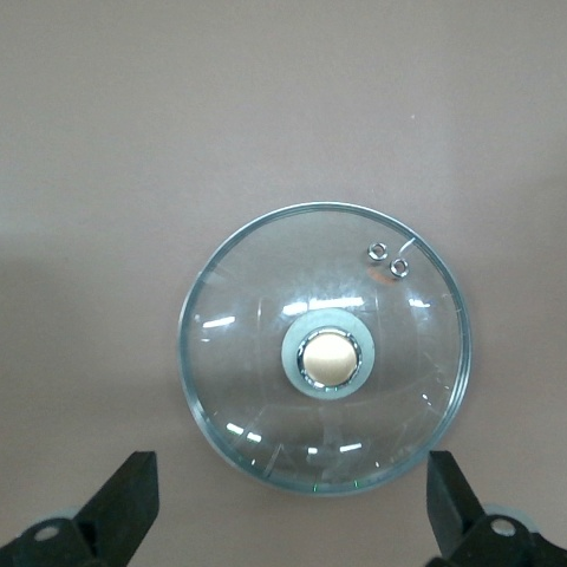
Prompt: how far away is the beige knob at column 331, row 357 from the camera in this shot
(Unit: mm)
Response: ~332 millimetres

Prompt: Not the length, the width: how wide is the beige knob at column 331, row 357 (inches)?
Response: ~1.5 inches

